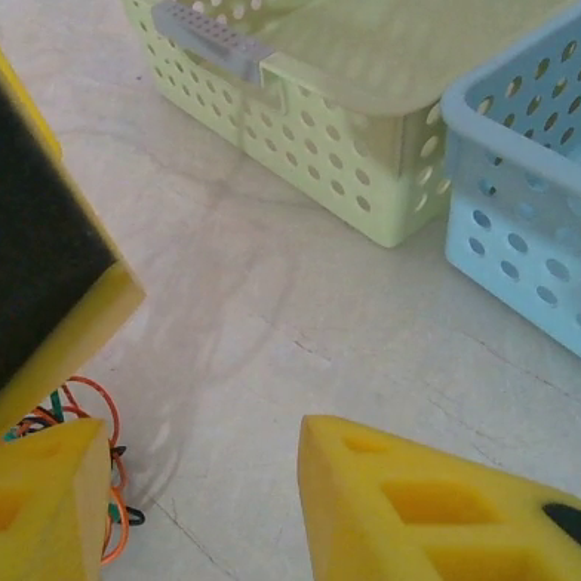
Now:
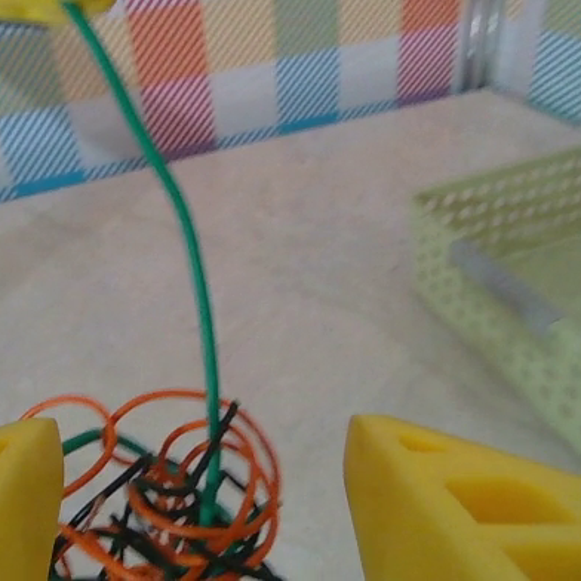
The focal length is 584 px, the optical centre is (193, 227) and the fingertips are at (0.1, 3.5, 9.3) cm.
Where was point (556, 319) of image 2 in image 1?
[267, 55]
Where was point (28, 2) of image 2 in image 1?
out of view
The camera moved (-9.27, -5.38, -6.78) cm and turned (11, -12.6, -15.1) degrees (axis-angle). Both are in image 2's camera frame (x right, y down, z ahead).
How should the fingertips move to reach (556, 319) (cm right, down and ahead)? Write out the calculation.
Match in image 1: (267, 55)
Lens distortion: small
Corrected for the turn = (267, 55) rotated by (-11, 12.6, 15.1) degrees = (427, 207)
Disparity in x = 427 - 556 = -129 px
Pixels from centre = 427 - 193 = 234 px
Depth = (focal length * move right - pixels from centre * move ahead) / disparity = (584 * (-9.27) - 234 * (-6.78)) / (-129) = (-5413.68 - (-1586.52)) / (-129) = -3827.16 / (-129) = 29.7 cm
Right of the camera ≈ 18.7 cm
Down from the camera ≈ 4.7 cm
Offset = (right, down, depth) - fingertips = (18.7, 4.7, 29.7) - (0.1, 3.5, 9.3) = (18.6, 1.2, 20.4) cm
Is that point where the fingertips would close? no
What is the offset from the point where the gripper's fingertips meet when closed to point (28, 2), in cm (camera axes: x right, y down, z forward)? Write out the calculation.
Match in image 1: out of view, so can't triangulate
Estimated depth ≈ 11.1 cm
Right of the camera = (x - centre x) * depth / focal length = (28 - 193) * 11.1 / 584 = -3.1 cm
Down from the camera = (y - centre y) * depth / focal length = (2 - 227) * 11.1 / 584 = -4.3 cm
Offset = (right, down, depth) - fingertips = (-3.1, -4.3, 11.1) - (0.1, 3.5, 9.3) = (-3.2, -7.8, 1.8) cm
Is that point where the fingertips would close? no
